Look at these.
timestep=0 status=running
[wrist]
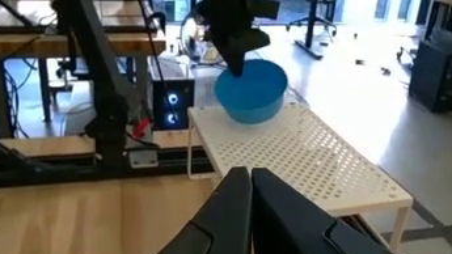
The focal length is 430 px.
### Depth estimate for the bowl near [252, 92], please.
2.4 feet

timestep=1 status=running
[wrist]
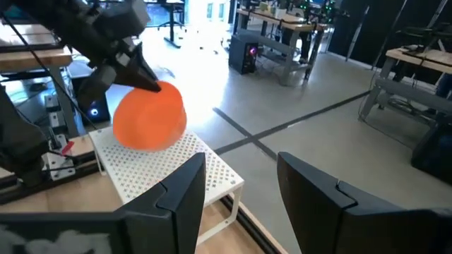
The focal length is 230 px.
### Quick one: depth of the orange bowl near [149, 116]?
1.3 feet

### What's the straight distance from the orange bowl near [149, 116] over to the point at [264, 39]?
11.1 feet

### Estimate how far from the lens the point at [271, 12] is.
11.1 feet

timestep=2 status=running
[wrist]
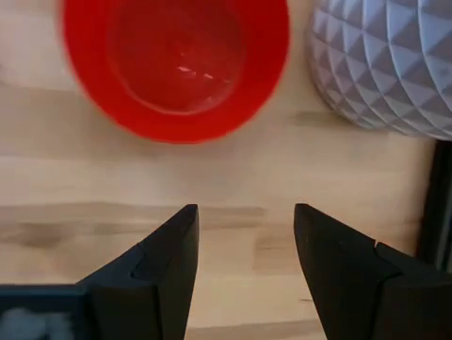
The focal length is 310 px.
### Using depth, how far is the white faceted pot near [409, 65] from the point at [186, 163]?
0.5 feet

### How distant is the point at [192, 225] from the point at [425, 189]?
0.8 feet

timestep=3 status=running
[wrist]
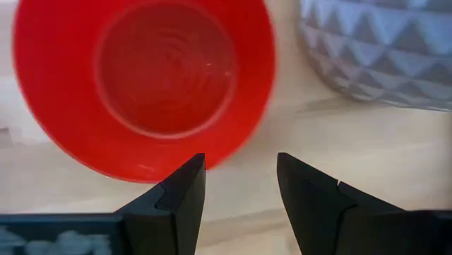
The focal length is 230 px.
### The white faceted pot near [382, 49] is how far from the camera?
0.3 feet

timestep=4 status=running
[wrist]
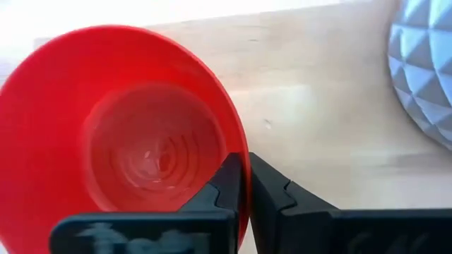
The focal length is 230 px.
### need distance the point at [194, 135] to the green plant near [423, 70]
0.4 feet

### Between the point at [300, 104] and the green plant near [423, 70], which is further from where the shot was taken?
the point at [300, 104]

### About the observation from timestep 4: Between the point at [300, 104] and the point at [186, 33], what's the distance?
0.3 feet

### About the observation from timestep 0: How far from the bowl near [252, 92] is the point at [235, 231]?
2.2 feet

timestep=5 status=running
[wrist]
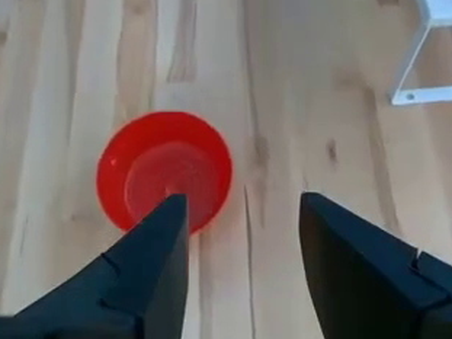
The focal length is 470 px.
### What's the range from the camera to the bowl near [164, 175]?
1.5 feet

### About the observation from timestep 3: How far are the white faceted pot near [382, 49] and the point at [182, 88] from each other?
0.4 feet

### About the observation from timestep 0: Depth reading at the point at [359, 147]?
9.3 feet

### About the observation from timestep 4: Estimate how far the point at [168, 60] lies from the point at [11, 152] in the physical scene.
0.3 feet

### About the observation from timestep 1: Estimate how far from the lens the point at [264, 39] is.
11.3 feet

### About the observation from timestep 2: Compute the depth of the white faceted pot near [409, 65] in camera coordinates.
0.4 feet

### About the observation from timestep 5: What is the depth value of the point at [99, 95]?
1.6 feet

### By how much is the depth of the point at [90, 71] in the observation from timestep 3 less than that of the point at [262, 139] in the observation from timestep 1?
6.9 feet

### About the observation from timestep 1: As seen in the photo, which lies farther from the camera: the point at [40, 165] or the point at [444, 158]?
the point at [444, 158]

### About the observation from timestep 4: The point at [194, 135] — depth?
0.5 feet

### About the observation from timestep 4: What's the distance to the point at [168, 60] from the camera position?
0.4 feet

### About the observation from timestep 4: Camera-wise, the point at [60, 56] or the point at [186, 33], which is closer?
the point at [60, 56]

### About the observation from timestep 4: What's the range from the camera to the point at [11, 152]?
0.4 feet

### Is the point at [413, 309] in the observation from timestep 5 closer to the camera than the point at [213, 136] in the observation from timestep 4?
yes

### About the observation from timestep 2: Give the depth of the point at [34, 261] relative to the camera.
0.7 feet

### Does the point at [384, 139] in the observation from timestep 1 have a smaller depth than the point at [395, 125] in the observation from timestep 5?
no

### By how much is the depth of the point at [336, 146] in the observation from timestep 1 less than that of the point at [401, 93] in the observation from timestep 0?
5.2 feet

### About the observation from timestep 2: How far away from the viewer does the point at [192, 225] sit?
0.3 feet

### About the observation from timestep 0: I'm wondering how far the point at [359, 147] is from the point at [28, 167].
8.0 feet

